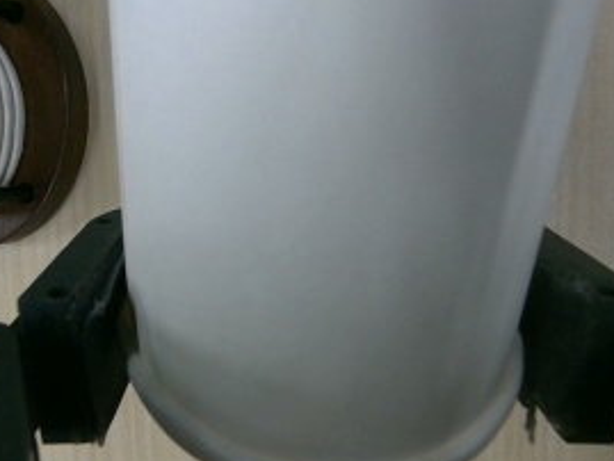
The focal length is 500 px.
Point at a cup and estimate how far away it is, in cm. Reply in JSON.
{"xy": [320, 156], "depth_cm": 4.6}
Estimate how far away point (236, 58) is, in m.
0.045
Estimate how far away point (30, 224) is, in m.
0.185
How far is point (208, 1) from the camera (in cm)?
4.5
